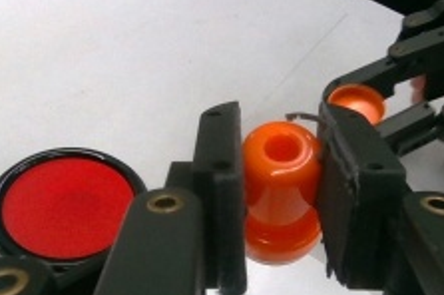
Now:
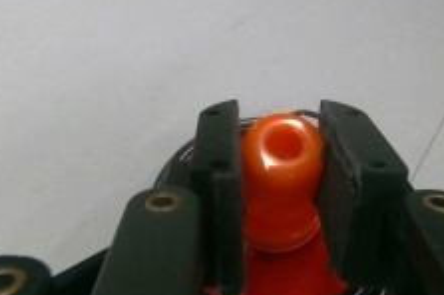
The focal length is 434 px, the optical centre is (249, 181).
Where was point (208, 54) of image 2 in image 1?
[52, 110]
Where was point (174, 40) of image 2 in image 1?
[29, 98]
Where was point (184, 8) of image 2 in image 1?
[41, 79]
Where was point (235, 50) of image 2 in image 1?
[73, 109]
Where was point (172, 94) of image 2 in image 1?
[20, 132]
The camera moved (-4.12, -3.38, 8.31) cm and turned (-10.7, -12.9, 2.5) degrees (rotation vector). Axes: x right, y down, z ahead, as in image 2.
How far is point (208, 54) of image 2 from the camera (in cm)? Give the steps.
Match in image 1: (52, 110)
Lens distortion: small
Corrected for the turn = (52, 110) rotated by (10.7, 12.9, -2.5) degrees = (150, 38)
Disparity in x = 150 - 208 = -58 px
Pixels from centre = 150 - 249 = -99 px
Depth = (focal length * move right - pixels from centre * move ahead) / disparity = (434 * (-4.12) - (-99) * 8.31) / (-58) = (-1788.08 - (-822.69)) / (-58) = -965.39 / (-58) = 16.6 cm
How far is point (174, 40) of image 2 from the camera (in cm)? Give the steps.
Match in image 1: (29, 98)
Lens distortion: small
Corrected for the turn = (29, 98) rotated by (10.7, 12.9, -2.5) degrees = (129, 28)
Disparity in x = 129 - 174 = -45 px
Pixels from centre = 129 - 249 = -120 px
Depth = (focal length * move right - pixels from centre * move ahead) / disparity = (434 * (-4.12) - (-120) * 8.31) / (-45) = (-1788.08 - (-997.2)) / (-45) = -790.88 / (-45) = 17.6 cm
